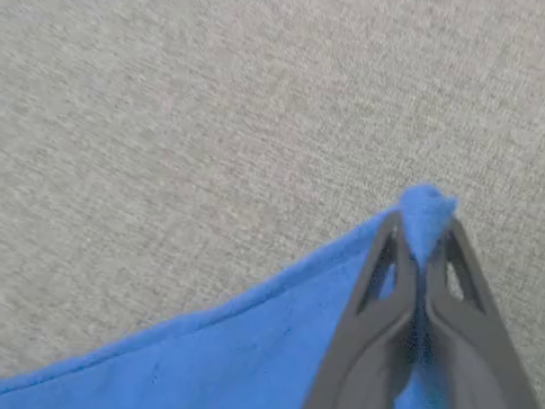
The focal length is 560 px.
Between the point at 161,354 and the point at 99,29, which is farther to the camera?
the point at 99,29

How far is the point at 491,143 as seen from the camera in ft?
0.521

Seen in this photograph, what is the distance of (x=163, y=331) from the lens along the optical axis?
164mm

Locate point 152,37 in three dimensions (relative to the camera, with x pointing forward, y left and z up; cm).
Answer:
(19.8, 3.9, 5.6)

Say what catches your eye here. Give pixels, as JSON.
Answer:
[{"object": "garment", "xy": [426, 210]}]

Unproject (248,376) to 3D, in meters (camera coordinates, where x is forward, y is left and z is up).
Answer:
(0.151, 0.005, -0.043)

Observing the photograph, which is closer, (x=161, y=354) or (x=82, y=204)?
(x=161, y=354)

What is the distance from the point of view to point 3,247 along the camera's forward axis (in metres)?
0.187

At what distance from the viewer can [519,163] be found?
6.08 inches

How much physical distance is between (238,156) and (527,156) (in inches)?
3.45

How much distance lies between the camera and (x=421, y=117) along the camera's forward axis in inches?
6.56

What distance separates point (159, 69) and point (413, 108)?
0.275ft

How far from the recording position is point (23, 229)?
0.187m

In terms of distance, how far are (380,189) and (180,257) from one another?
59mm

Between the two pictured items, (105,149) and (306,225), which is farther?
(105,149)

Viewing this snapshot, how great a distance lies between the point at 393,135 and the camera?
16.7 centimetres

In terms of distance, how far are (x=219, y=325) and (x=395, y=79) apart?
0.089 m

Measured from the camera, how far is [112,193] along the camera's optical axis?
0.183 meters
